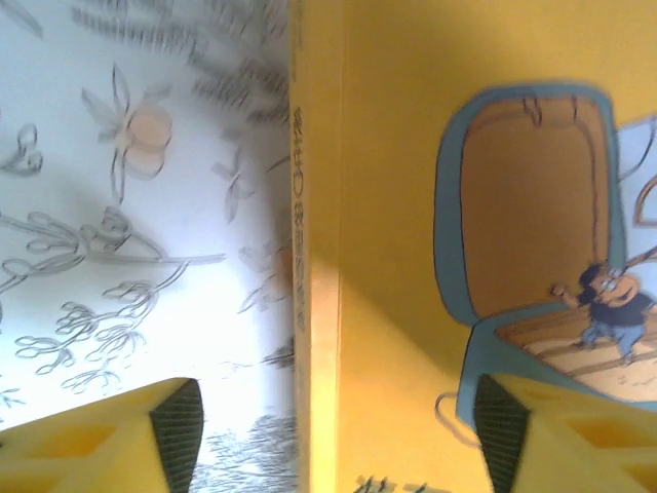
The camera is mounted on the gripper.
Compute the depth of point column 90, row 110 in camera coordinates.
a. 4 inches b. 9 inches c. 14 inches d. 6 inches
a. 4 inches
How much farther away does point column 240, row 367 sit than point column 503, row 131?
a. 1 inch b. 2 inches
b. 2 inches
Estimate the camera's range to point column 20, row 44.
a. 11 inches b. 6 inches c. 3 inches
c. 3 inches
I'm trying to tell which is farther from the camera, point column 203, row 198 or point column 509, row 204.
a. point column 509, row 204 b. point column 203, row 198
b. point column 203, row 198
From point column 503, row 131, how far is point column 148, row 448?
a. 3 inches b. 7 inches
a. 3 inches
